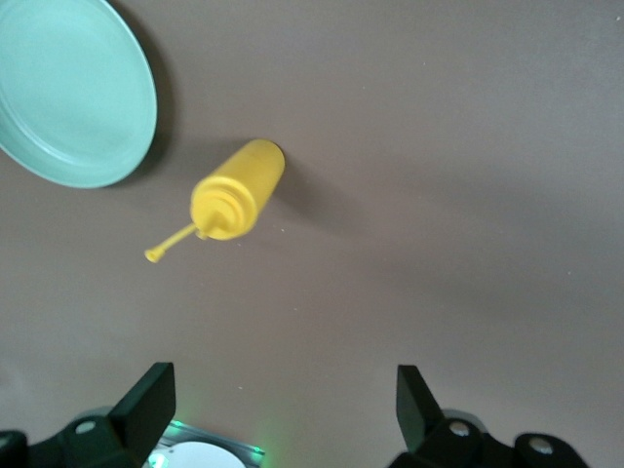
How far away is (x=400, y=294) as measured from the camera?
449 millimetres

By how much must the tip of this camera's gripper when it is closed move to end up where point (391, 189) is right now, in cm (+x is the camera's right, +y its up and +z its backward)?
(9.1, 10.7, -22.9)

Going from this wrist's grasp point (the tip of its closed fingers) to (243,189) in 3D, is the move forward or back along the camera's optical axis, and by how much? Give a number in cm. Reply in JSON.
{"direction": "forward", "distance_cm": 10.5}

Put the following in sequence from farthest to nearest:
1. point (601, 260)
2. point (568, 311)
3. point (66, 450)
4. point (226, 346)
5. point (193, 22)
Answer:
point (226, 346) → point (568, 311) → point (601, 260) → point (193, 22) → point (66, 450)

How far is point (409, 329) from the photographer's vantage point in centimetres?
46.9

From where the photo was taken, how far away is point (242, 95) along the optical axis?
369 millimetres

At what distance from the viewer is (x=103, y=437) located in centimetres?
10.1

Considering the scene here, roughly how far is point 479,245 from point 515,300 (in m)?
0.09

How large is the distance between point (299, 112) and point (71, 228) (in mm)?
320

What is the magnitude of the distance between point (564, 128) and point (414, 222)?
16.3 centimetres

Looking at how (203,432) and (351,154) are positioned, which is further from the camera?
(203,432)

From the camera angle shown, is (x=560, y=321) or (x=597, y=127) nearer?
(x=597, y=127)

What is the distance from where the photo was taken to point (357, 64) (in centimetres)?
34.4

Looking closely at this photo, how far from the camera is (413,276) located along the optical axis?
0.44m

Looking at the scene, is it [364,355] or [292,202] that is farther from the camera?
[364,355]

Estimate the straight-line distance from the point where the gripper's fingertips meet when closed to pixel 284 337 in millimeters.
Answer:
346

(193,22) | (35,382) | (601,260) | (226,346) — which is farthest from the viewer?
(35,382)

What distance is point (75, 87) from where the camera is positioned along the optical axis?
1.243 ft

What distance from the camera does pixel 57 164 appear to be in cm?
40.8

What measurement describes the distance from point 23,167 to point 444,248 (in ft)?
1.60

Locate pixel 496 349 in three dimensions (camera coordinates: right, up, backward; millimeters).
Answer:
(228, -142, -468)

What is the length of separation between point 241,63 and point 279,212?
0.505 feet

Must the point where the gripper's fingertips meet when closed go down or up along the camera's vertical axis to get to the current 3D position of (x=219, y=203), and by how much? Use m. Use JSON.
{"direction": "up", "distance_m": 0.082}

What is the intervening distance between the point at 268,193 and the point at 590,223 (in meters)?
0.33

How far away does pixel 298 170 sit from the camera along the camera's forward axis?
15.58 inches

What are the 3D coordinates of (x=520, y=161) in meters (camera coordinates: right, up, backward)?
(0.201, 0.073, -0.366)

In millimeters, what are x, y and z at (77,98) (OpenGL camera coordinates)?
(-244, 140, -384)
